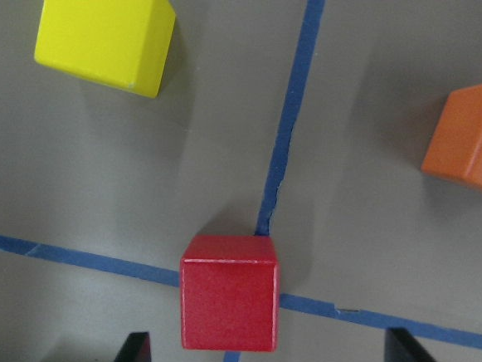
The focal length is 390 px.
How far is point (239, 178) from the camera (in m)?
0.23
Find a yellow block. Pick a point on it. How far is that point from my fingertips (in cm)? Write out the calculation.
Where the fingertips would meet: at (264, 338), depth: about 16.0 cm
Yellow block: at (112, 43), depth: about 17.5 cm
Forward = object depth - fingertip depth = 17.5 - 16.0 = 1.5 cm
Right of the fingertips: about -6.8 cm
Down from the fingertips: about -12.8 cm
Total distance = sqrt(forward^2 + right^2 + down^2) = sqrt(1.5^2 + (-6.8)^2 + (-12.8)^2) = 14.6 cm
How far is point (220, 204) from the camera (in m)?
0.23
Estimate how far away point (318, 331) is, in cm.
24.6
